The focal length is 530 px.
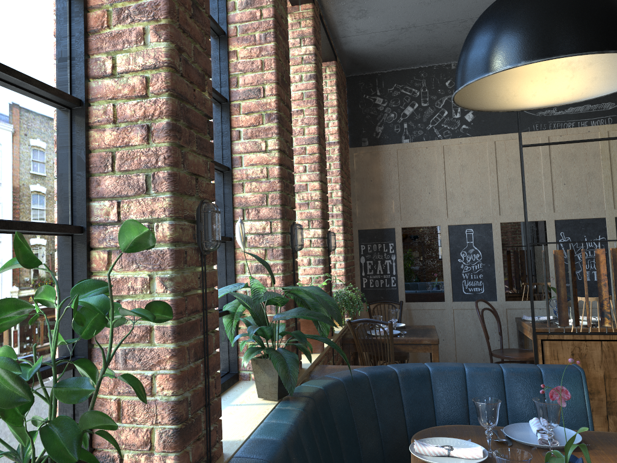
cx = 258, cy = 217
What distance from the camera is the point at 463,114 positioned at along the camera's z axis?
5.41m

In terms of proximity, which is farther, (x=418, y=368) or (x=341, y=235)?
(x=341, y=235)

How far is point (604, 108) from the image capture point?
5.06 m

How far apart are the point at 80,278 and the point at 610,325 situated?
3.42 meters

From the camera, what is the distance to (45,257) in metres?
1.31

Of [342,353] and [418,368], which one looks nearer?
[342,353]

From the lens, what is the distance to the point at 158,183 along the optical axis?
1.37 meters

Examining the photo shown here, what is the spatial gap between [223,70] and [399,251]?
345 cm

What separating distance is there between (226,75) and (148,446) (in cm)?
183

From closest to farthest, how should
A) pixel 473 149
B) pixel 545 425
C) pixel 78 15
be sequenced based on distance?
pixel 78 15, pixel 545 425, pixel 473 149

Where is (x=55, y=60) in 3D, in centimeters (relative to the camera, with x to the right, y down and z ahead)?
(-53, -41, 139)

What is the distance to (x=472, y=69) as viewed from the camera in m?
1.47

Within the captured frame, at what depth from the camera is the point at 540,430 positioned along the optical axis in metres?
2.06

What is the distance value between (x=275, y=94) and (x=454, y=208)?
3.41 metres

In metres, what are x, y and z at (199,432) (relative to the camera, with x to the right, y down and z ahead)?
(-0.16, 0.58, 1.44)

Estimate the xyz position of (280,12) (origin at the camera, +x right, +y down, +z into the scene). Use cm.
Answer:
(11, -105, 272)

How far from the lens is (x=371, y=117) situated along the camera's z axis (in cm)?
566

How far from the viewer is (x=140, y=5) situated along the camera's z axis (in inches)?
55.8

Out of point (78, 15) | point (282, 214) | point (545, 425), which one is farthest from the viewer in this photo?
point (282, 214)

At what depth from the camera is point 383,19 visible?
14.4 feet

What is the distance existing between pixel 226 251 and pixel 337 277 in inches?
97.1

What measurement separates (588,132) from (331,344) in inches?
167

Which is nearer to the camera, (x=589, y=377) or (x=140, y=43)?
(x=140, y=43)
